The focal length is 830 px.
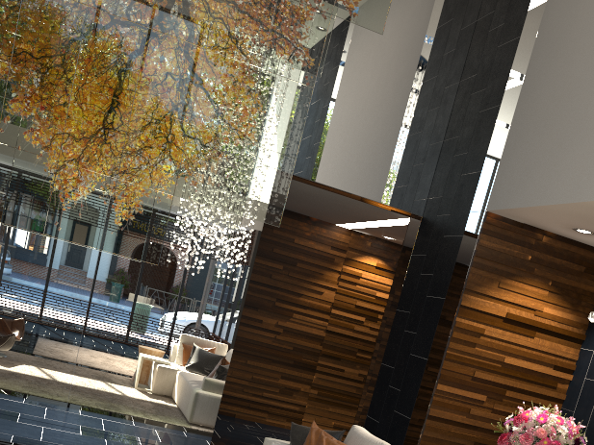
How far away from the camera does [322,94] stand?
330 inches

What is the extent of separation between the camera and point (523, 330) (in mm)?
7344

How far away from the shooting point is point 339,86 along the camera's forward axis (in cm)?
842

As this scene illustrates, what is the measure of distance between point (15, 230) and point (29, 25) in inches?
67.8

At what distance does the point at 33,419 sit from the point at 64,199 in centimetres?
216

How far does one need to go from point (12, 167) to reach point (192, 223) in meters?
1.77

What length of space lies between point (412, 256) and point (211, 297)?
2.06 metres

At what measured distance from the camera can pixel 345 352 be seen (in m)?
11.4

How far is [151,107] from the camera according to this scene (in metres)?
7.07

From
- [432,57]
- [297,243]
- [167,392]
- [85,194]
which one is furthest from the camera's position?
[297,243]

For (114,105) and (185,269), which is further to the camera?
(185,269)

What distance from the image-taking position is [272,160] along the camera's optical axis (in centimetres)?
730

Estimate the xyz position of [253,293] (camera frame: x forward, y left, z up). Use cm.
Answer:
(1113, 57, -91)

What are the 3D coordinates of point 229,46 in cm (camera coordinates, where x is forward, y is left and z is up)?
(724, 52, 131)

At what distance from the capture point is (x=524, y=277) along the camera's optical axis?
735 centimetres

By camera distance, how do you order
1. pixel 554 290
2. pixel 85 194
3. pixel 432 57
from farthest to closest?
pixel 432 57 > pixel 554 290 > pixel 85 194

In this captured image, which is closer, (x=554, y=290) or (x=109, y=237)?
(x=109, y=237)

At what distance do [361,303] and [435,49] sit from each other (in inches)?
152

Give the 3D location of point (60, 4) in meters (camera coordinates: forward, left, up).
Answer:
(6.93, 1.74, 1.53)

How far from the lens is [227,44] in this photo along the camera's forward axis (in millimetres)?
7236

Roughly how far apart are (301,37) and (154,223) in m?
1.89

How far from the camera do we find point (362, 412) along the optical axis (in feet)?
28.1

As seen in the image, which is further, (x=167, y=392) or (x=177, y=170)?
(x=167, y=392)
